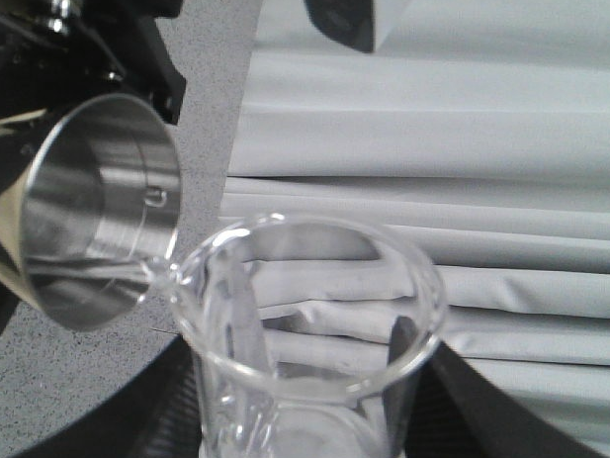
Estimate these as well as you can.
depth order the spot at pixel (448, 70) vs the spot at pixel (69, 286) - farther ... the spot at pixel (448, 70)
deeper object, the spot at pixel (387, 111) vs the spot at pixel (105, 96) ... the spot at pixel (387, 111)
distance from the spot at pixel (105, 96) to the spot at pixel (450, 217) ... 0.496 m
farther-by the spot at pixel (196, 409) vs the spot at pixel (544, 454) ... 0.030 m
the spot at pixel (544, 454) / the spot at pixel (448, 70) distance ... 0.648 m
